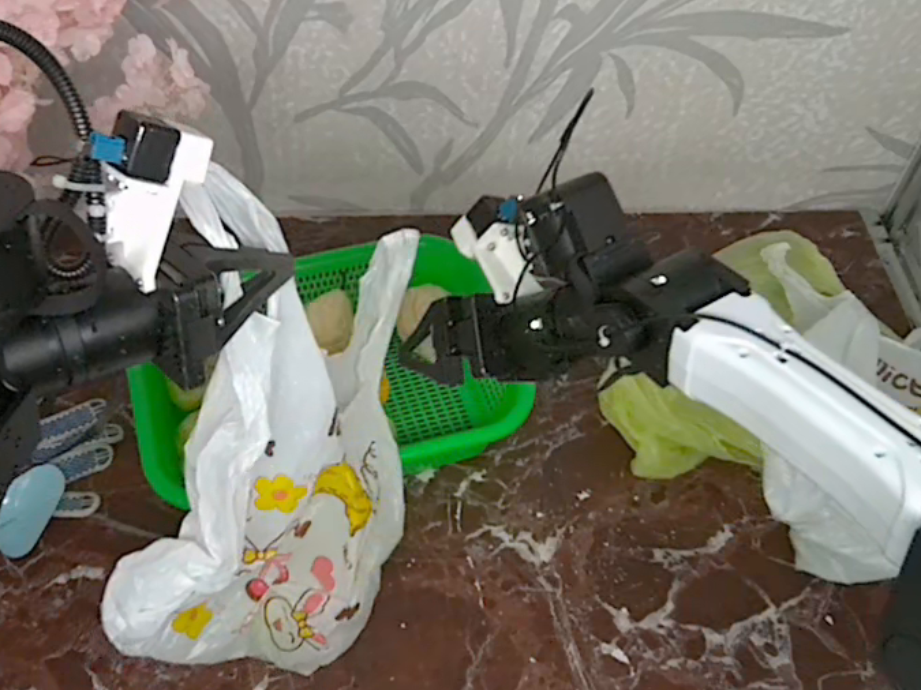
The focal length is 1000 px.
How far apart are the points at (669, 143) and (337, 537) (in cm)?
68.1
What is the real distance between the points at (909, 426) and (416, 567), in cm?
51.7
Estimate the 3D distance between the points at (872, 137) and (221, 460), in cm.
91.8
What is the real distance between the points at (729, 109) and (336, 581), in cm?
72.4
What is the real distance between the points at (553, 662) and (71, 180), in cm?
61.3
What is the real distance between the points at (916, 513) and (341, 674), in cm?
53.2
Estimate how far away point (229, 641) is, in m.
0.793
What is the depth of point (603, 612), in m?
0.918
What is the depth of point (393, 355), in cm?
87.1
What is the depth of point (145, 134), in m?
0.524
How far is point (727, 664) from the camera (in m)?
0.884
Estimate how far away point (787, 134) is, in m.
1.195
